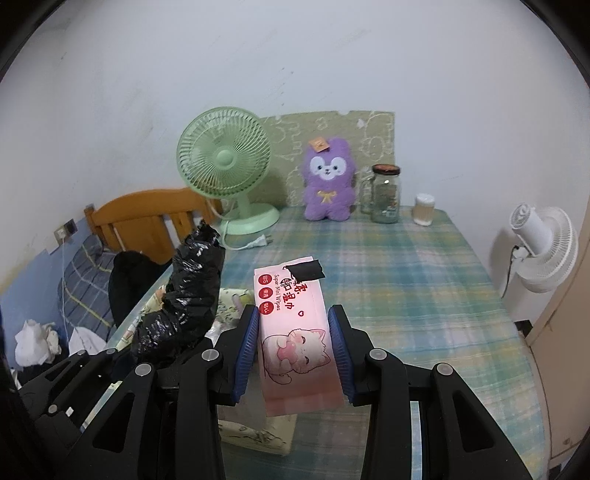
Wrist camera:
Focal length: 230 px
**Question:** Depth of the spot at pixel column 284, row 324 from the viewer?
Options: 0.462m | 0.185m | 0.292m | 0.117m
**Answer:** 0.117m

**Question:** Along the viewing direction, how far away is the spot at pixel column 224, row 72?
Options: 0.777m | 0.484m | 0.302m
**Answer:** 0.484m

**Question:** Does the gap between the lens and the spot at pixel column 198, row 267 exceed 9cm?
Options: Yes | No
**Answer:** Yes

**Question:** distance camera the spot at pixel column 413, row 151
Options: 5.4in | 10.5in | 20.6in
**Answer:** 20.6in

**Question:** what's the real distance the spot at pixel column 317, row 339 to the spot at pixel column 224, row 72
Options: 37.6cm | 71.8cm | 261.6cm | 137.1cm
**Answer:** 71.8cm

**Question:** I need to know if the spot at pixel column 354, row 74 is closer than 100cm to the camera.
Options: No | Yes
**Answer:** Yes

